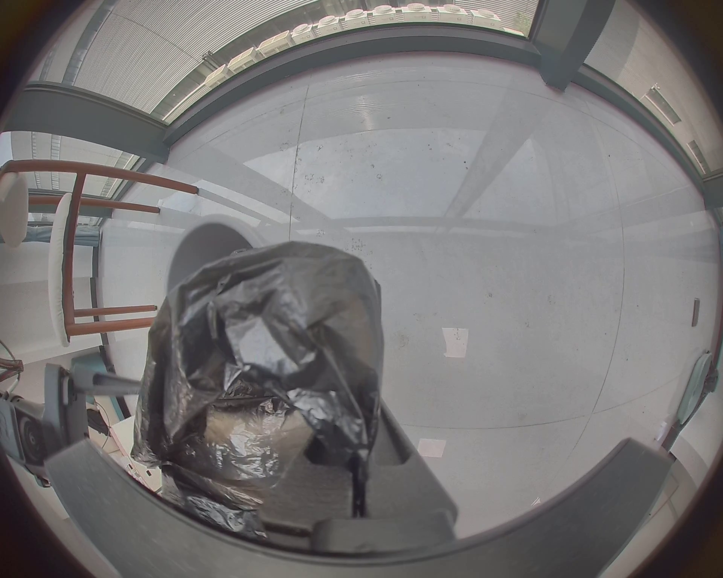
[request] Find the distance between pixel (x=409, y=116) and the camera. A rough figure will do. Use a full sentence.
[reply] Seen from the camera, pixel (x=409, y=116) lies at a depth of 32 cm.
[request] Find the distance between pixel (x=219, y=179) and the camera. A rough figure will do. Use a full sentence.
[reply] Seen from the camera, pixel (x=219, y=179) lies at a depth of 46 cm.
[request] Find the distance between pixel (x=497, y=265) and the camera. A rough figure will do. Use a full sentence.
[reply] Seen from the camera, pixel (x=497, y=265) lies at a depth of 31 cm.
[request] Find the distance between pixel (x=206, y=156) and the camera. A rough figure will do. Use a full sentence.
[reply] Seen from the camera, pixel (x=206, y=156) lies at a depth of 48 cm.
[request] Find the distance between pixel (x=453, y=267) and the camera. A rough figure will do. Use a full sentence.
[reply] Seen from the camera, pixel (x=453, y=267) lies at a depth of 33 cm.
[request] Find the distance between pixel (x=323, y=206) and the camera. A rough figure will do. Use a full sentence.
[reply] Seen from the camera, pixel (x=323, y=206) lies at a depth of 39 cm.
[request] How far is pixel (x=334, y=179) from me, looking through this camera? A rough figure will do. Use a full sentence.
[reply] From the lens, pixel (x=334, y=179) is about 38 cm away.
